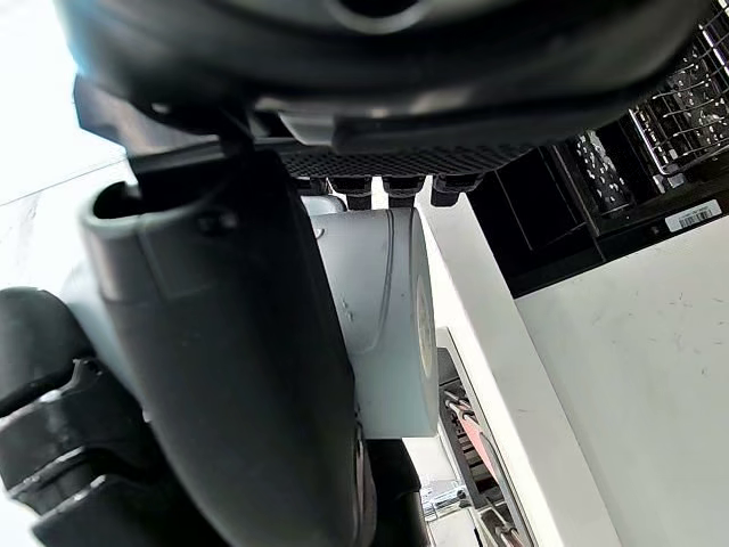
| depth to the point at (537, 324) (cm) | 29 |
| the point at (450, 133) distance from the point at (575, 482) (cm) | 29 |
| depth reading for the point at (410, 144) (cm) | 5 |
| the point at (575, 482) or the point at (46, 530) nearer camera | point at (46, 530) |
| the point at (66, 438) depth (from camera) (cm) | 7 |
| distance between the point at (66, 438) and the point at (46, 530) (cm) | 2 |
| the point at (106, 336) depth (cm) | 8 |
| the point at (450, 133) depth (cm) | 5 |
